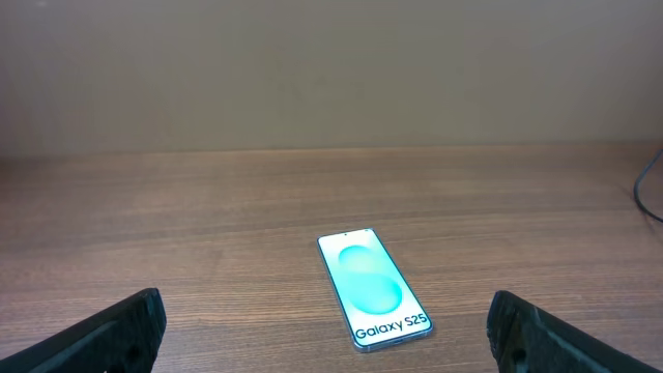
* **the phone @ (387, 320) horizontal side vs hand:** Right.
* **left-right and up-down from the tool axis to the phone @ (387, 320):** 2 in right; 6 in down.
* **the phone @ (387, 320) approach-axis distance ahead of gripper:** 5 in.
